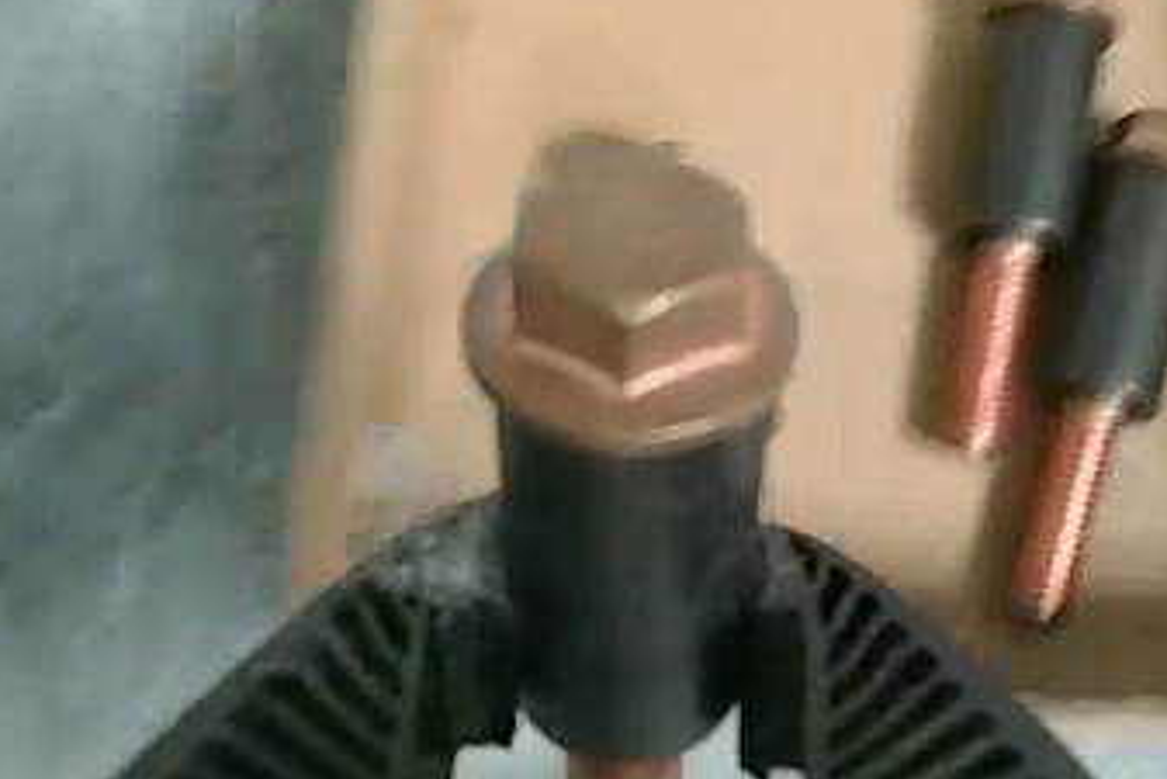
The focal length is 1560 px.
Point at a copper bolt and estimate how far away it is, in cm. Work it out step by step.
Pixel: (999, 282)
Edge pixels: (968, 455), (1008, 237)
Span in pixels = √((1008 − 968)² + (455 − 237)²) = 222 px
Real span ≈ 3.3 cm
Distance = focal length × real span / span in pixels = 1560 × 3.3 / 222 = 23.2 cm
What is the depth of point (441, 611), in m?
0.105
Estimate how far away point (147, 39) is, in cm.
24.1
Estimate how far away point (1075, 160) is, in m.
0.232
